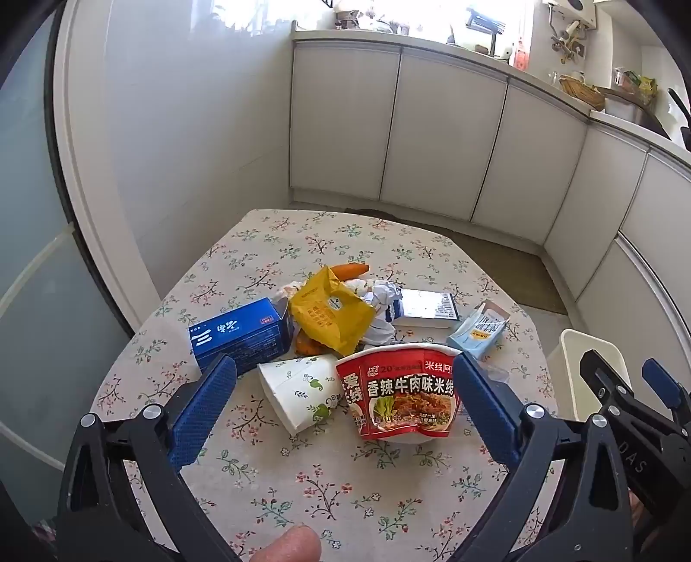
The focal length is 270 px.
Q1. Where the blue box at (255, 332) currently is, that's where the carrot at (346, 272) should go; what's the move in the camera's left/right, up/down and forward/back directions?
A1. 97 millimetres to the left / 68 millimetres down / 120 millimetres back

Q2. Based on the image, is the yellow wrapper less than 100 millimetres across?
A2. yes

